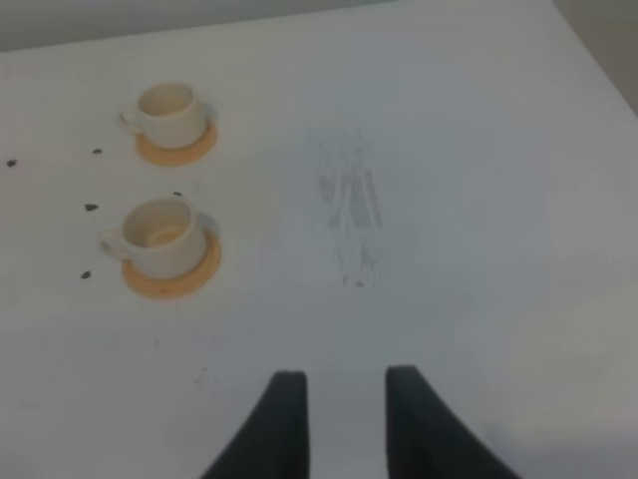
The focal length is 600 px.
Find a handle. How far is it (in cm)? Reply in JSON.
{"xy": [110, 239], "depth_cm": 42.7}
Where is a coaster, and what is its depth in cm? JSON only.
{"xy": [177, 286], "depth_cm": 42.1}
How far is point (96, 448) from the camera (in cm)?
10.1
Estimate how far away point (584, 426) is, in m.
0.108
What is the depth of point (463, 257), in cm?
42.3
